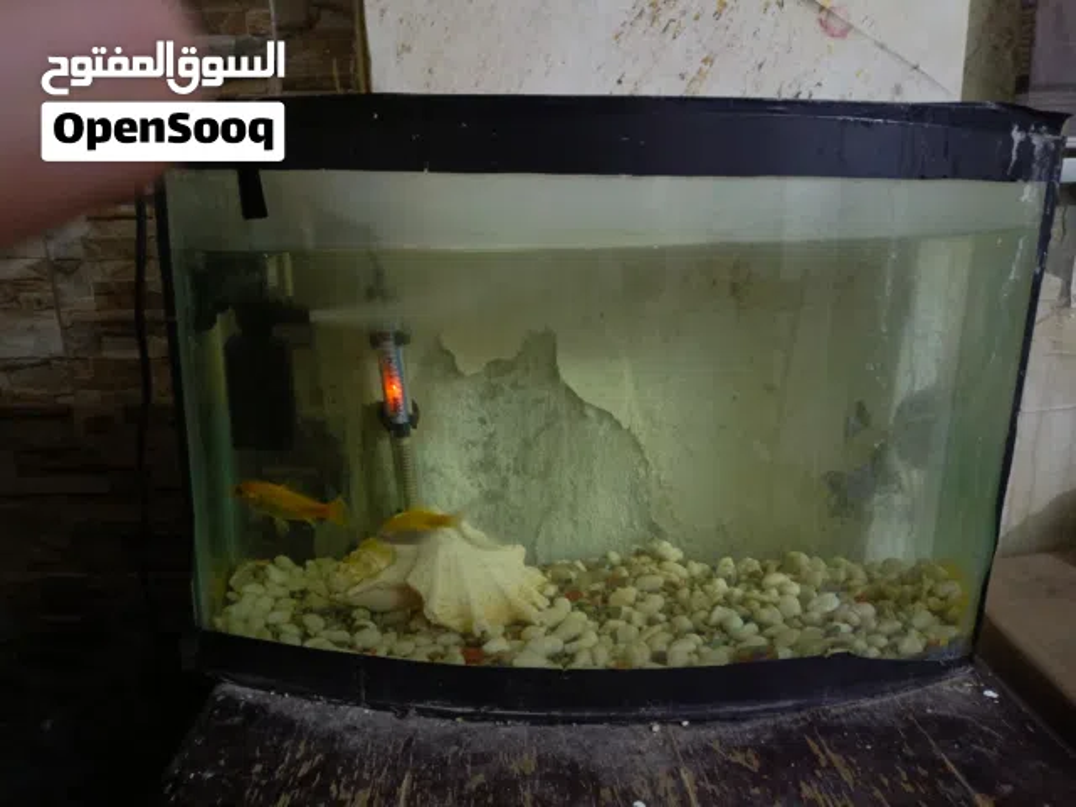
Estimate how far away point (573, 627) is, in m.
0.580
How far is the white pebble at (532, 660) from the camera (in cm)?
60.0
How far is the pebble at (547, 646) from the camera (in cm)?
62.4
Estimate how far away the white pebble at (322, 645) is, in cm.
60.0
